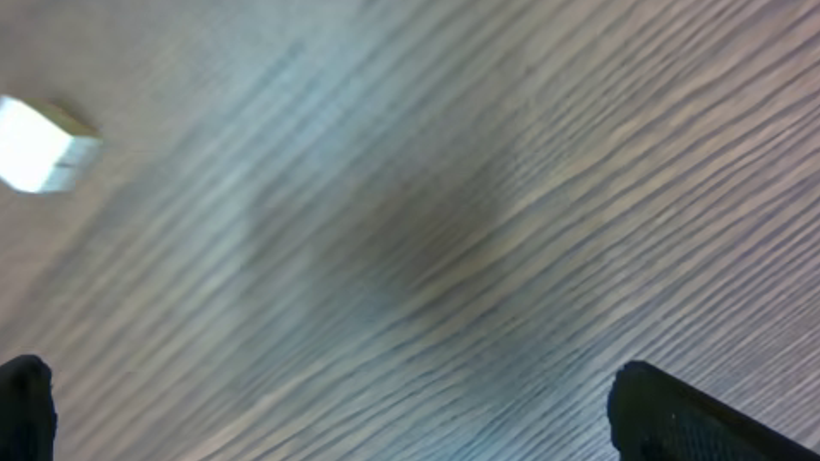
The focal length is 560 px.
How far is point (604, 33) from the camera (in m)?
0.248
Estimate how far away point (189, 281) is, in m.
0.263
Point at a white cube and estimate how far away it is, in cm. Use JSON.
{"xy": [35, 146], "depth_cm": 23.3}
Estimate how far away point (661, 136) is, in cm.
24.9
